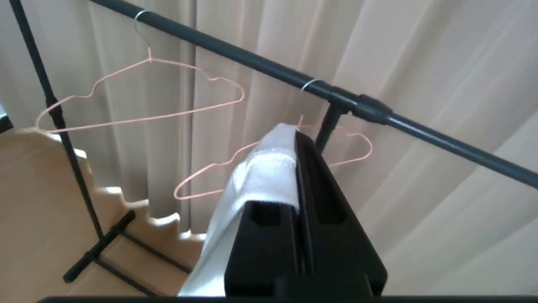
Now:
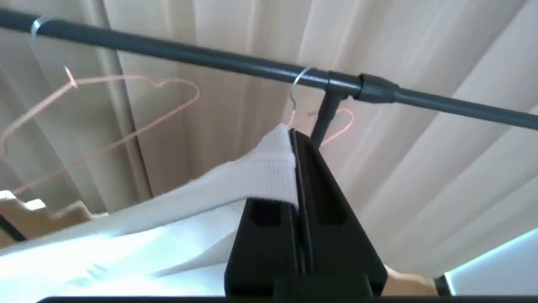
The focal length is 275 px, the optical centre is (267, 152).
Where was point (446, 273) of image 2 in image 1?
out of view
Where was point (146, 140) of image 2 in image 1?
[200, 131]
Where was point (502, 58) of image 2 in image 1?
out of view
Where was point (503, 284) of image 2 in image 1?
out of view
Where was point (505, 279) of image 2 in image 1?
out of view
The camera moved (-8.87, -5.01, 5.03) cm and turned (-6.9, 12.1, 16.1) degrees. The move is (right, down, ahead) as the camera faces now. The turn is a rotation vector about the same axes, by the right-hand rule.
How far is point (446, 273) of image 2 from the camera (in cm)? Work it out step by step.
Match in image 1: out of view, so can't triangulate
Estimated depth ≈ 137.4 cm
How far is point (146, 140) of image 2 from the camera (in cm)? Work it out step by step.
Match in image 1: (200, 131)
Lens distortion: small
Corrected for the turn = (200, 131) rotated by (6.9, -12.1, -16.1) degrees = (125, 125)
Parallax in x = 125 - 146 = -21 px
Pixels from centre = 125 - 267 = -142 px
Depth = (focal length · move right - pixels from centre · move ahead) / parallax = (275 · (-8.87) - (-142) · 5.03) / (-21) = (-2439.25 - (-714.26)) / (-21) = -1724.99 / (-21) = 82.1 cm
